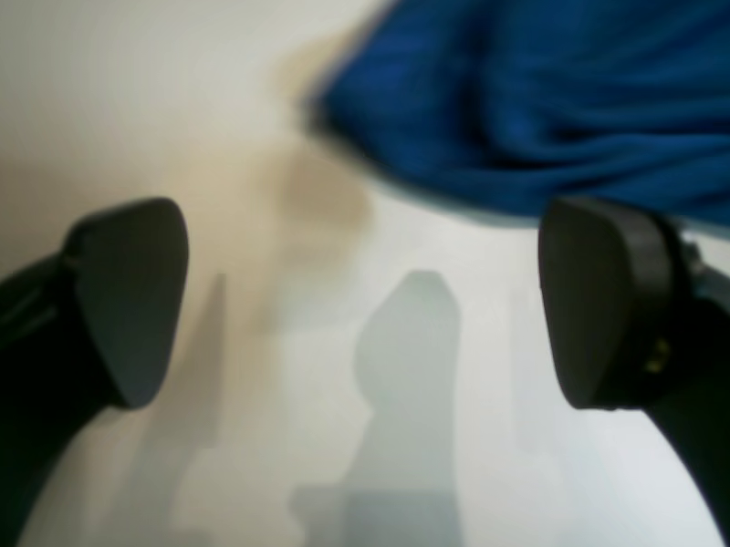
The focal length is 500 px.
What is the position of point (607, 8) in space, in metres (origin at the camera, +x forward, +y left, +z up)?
(0.159, -0.080, 0.088)

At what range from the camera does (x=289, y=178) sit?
0.141m

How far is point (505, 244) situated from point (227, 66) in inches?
3.77

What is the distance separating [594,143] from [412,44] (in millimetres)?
65

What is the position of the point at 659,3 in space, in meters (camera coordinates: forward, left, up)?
(0.160, -0.098, 0.091)

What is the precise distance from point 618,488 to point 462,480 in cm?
4.6

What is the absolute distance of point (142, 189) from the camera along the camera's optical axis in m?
0.136

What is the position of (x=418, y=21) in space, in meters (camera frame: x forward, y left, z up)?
(0.148, -0.016, 0.077)

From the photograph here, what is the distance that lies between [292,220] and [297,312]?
26mm

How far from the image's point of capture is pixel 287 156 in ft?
0.463

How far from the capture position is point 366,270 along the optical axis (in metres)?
0.140

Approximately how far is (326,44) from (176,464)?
125mm

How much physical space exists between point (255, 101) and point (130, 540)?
121 mm

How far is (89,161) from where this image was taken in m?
0.135

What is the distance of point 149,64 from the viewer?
0.139 m

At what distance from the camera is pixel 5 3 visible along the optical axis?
0.138 metres

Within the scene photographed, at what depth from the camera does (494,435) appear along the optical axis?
0.139m

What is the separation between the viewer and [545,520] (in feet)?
0.455
